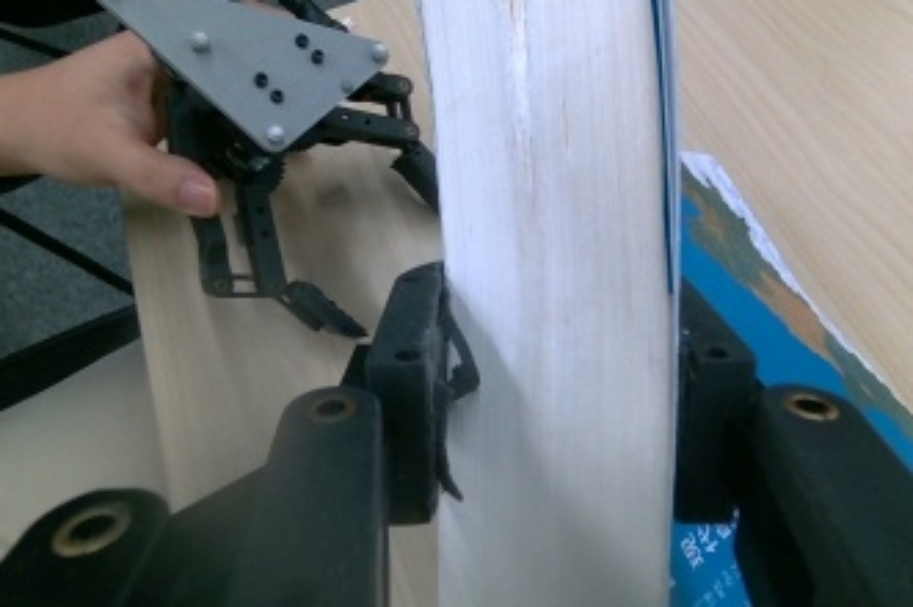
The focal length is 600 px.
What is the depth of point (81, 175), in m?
0.253
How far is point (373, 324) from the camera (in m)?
0.300
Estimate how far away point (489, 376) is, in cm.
9.3
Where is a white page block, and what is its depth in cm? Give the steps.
Position in the image: (547, 291)
Opposite edges: (449, 280), (669, 271)
Apparent span = √((669 - 449)² + (280 - 271)²) = 220 px
Actual span ≈ 3.4 cm
Depth = focal length · actual span / apparent span = 600 · 3.4 / 220 = 9.3 cm
